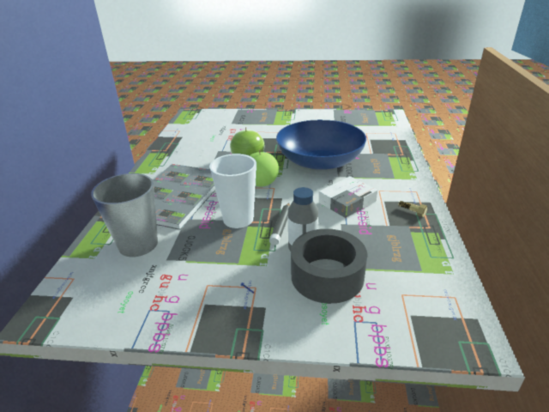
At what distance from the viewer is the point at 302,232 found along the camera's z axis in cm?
61.9

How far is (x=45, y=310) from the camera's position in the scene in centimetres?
56.5

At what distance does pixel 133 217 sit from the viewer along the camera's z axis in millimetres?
605

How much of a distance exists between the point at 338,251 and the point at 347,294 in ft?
0.27

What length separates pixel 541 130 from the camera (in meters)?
0.77

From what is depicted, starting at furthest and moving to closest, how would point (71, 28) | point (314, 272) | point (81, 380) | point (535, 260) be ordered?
point (81, 380) → point (71, 28) → point (535, 260) → point (314, 272)

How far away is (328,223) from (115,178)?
1.188ft

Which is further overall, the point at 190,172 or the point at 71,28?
the point at 71,28

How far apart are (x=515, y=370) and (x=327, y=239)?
11.06 inches

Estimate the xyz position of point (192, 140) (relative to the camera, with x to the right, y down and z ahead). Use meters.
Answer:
(-0.205, -0.165, 1.023)

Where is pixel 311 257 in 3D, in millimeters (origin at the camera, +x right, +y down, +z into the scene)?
(57, 80, 626)

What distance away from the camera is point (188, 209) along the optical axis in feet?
2.43

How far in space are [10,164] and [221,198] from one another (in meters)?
0.45

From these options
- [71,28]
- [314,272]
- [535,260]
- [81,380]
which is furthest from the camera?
[81,380]

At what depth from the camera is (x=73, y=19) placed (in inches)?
39.09

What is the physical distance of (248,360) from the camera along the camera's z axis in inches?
19.41

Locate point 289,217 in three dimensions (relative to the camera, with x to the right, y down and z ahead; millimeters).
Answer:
(23, 18, 620)

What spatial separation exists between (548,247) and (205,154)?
71.8 centimetres

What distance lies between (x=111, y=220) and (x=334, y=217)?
0.37m

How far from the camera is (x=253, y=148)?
2.854 feet

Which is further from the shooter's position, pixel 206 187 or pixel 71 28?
pixel 71 28

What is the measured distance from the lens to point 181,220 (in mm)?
714
